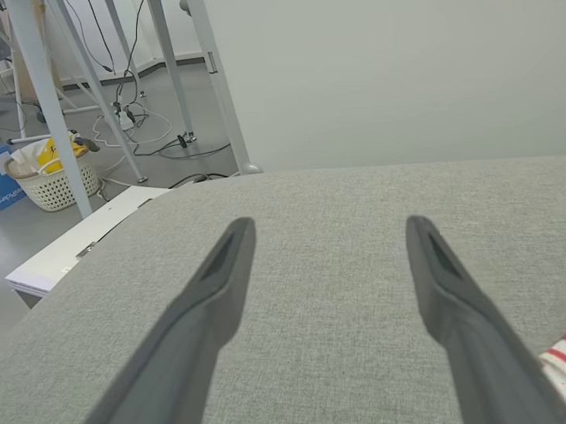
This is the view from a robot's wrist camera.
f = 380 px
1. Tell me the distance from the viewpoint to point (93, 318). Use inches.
11.7 in
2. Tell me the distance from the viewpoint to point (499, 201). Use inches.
11.5 in
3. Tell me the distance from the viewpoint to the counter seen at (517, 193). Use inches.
11.7 in
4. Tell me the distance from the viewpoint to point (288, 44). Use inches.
22.8 in
